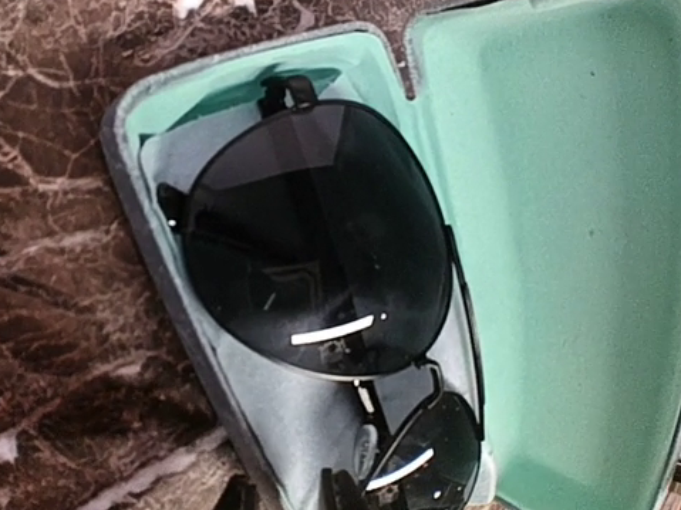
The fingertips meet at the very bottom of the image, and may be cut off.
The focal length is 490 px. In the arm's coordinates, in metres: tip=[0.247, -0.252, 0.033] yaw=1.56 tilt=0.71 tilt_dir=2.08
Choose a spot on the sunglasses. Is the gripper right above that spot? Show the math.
Sunglasses: at (313, 240)
Going straight down, the gripper lands at: (248, 460)
Offset right in the image ≈ 0.006 m
Offset up in the image ≈ 0.052 m
Image right, in the arm's axes = (cos(yaw), sin(yaw)) = (cos(1.56), sin(1.56)) = (0.011, 1.000)
Image up, in the arm's axes = (-sin(yaw), cos(yaw)) = (-1.000, 0.011)
Move = offset right × image right + offset up × image up = 0.006 × (0.011, 1.000) + 0.052 × (-1.000, 0.011) = (-0.052, 0.007) m
Goal = tip + move = (0.247, -0.252) + (-0.052, 0.007) = (0.195, -0.245) m
Length of the move = √((-0.052)² + 0.007²) = 0.052 m
Lined up (within 0.02 m)? 0.052 ≥ 0.02, so no
